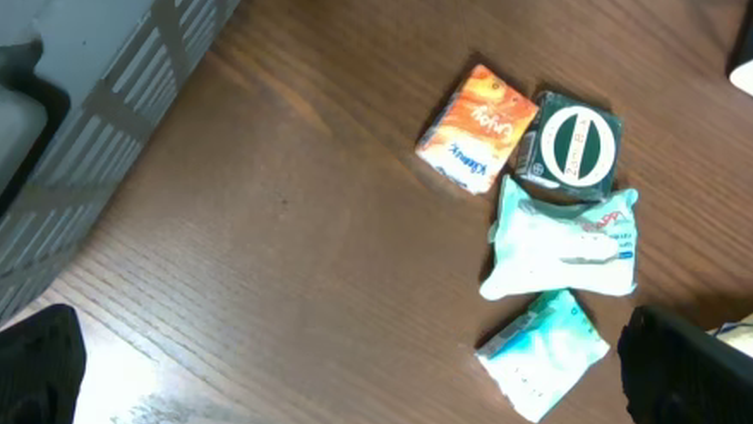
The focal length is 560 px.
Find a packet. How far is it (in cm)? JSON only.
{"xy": [546, 347], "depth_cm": 35.7}
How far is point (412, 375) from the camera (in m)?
0.373
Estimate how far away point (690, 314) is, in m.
0.413
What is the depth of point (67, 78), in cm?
10.6
